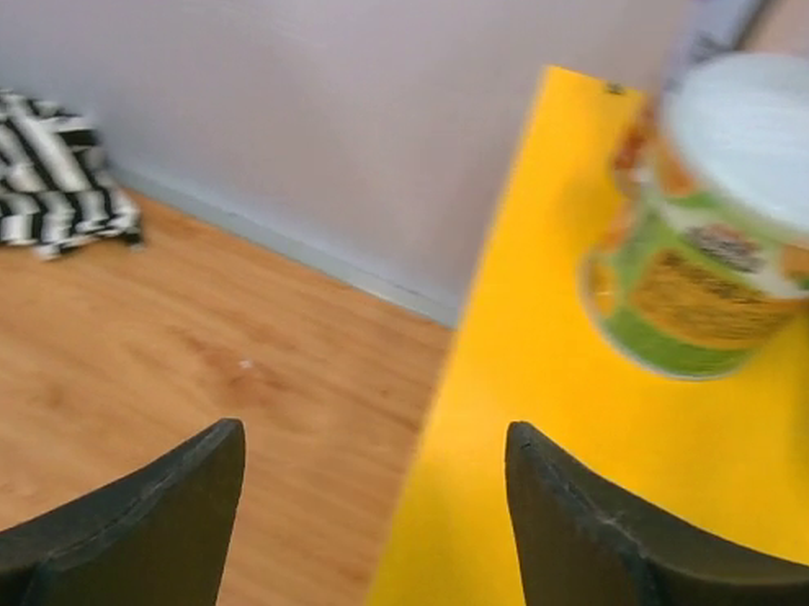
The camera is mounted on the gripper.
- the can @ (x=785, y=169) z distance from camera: 17.0 centimetres
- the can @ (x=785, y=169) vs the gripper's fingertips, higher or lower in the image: higher
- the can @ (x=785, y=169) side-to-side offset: 11.0 centimetres right
